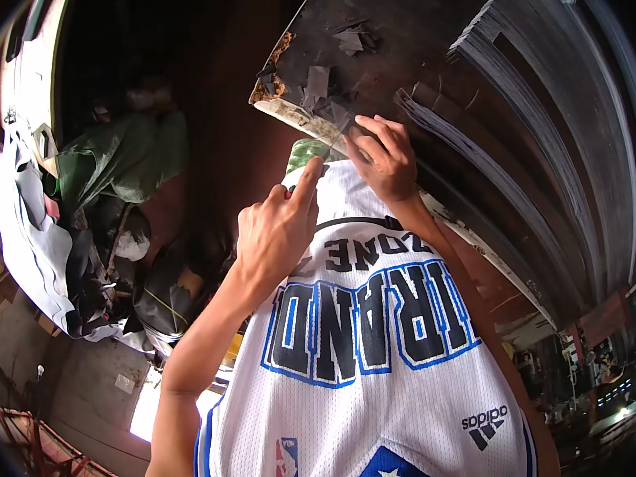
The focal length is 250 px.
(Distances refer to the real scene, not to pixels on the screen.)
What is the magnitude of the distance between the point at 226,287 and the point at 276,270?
0.205ft

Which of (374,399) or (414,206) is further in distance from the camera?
(414,206)

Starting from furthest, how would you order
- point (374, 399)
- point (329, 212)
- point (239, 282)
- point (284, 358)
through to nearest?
1. point (329, 212)
2. point (239, 282)
3. point (284, 358)
4. point (374, 399)

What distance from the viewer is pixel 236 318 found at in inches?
9.87

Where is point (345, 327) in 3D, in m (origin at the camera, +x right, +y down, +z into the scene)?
(0.025, 0.081, 0.214)

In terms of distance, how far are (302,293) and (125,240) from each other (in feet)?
6.984

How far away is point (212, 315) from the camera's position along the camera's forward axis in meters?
0.249

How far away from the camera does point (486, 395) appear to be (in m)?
0.126

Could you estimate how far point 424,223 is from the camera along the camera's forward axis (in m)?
0.330

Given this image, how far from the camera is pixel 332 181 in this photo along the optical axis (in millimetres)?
454

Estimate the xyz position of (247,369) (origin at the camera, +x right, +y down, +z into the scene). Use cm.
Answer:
(-6.3, 11.8, 19.1)

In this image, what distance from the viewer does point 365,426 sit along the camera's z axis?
12.2 centimetres

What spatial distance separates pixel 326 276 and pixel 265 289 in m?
0.066

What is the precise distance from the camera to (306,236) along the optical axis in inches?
10.23

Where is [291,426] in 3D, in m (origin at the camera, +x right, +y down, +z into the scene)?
(-0.019, 0.135, 0.136)

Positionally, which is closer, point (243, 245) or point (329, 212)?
point (243, 245)

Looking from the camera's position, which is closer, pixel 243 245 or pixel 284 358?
pixel 284 358

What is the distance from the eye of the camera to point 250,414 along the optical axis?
5.94 inches

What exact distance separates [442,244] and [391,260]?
130 millimetres

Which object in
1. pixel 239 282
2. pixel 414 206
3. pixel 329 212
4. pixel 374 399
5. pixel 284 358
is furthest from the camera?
pixel 329 212

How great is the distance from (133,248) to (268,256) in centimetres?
211.5

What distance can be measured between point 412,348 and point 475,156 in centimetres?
31.5

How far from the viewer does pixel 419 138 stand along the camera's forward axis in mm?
334
